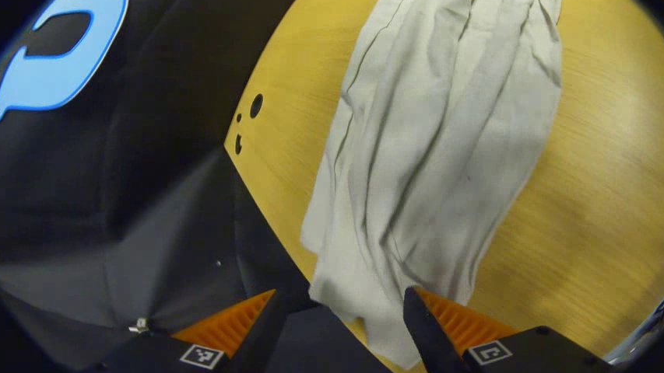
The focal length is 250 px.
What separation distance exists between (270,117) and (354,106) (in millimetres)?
226

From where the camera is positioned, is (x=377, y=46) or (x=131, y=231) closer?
(x=377, y=46)

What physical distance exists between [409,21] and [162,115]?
0.496 m

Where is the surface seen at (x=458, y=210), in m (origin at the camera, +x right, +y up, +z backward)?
(0.081, -0.018, -0.145)

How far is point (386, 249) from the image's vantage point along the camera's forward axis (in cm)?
17.5

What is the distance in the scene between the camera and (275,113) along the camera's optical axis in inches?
14.98

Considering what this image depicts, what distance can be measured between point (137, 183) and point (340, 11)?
55.7 cm

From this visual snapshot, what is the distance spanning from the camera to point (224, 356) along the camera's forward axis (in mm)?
64

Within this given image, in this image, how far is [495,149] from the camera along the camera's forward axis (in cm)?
12.8

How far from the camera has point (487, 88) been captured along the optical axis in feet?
0.418

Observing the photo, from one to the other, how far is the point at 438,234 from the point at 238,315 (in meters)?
0.134

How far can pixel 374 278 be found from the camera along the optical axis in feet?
0.603

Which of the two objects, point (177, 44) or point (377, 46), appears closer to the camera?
point (377, 46)

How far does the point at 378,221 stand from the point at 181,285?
0.562 meters

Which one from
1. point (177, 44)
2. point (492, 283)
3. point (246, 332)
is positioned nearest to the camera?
point (246, 332)

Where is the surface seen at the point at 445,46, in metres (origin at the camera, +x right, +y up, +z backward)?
(0.083, 0.119, -0.144)

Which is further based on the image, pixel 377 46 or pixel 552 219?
pixel 377 46

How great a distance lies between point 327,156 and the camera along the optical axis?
237 millimetres

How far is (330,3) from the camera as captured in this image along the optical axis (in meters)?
0.315

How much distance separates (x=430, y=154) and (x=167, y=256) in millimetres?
604

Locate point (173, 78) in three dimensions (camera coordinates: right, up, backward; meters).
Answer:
(-0.326, 0.249, -0.390)

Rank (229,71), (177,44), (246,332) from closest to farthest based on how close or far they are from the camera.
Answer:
(246,332) → (177,44) → (229,71)

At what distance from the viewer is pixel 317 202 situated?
0.245 m
